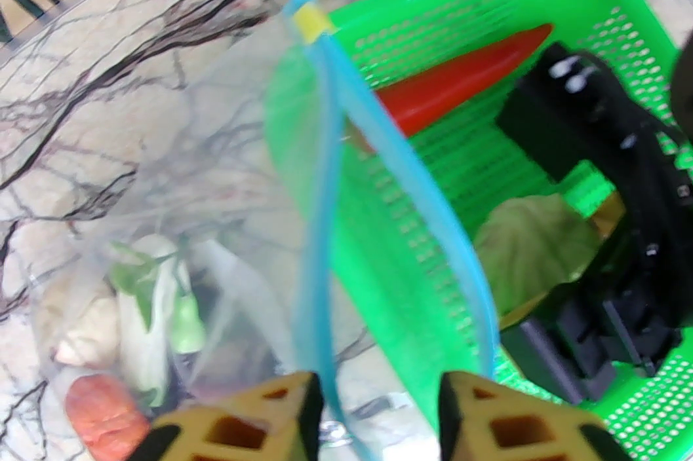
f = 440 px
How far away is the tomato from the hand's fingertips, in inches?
Something like 10.5 in.

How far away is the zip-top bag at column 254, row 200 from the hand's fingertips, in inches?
Something like 9.0 in.

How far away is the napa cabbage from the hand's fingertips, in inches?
Something like 6.6 in.

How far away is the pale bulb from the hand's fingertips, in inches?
Something like 11.7 in.

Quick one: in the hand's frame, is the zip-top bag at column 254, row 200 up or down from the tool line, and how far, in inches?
Move 2.8 in down.

